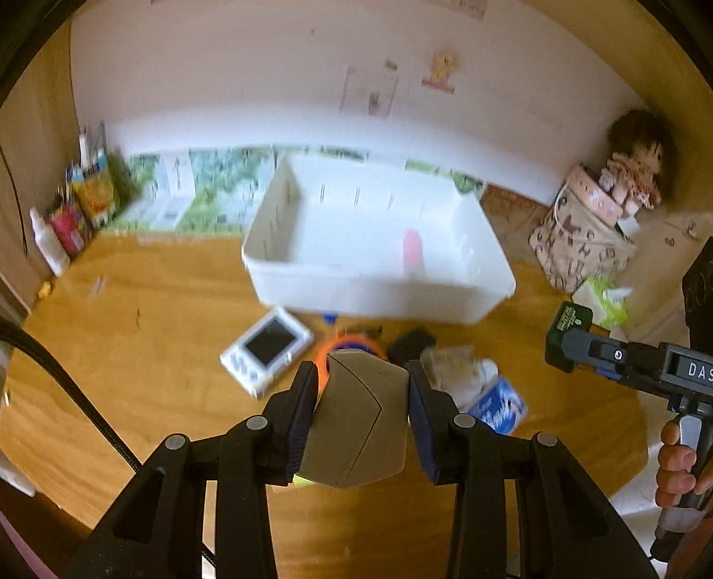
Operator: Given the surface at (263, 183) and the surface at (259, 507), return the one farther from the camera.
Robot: the surface at (263, 183)
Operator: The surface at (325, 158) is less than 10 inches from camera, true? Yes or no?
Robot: no
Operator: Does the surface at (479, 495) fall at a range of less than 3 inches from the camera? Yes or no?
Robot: yes
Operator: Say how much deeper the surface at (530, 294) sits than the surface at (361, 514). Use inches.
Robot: 8.8 inches
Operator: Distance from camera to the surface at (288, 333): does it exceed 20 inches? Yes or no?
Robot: no
